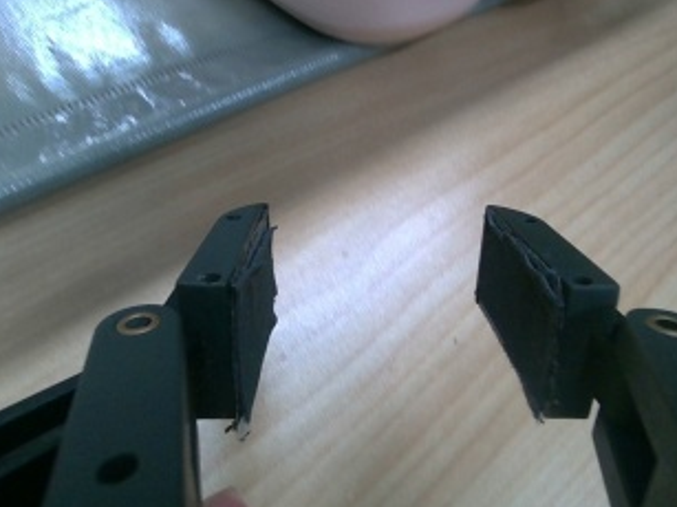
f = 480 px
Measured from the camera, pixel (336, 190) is 169 millimeters away.
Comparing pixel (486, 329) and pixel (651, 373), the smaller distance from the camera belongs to pixel (651, 373).
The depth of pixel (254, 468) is 122 millimeters.
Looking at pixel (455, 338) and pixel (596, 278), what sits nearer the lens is pixel (596, 278).
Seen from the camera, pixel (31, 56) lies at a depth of 170 millimeters.
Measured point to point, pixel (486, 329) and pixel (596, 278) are 79 millimeters apart.
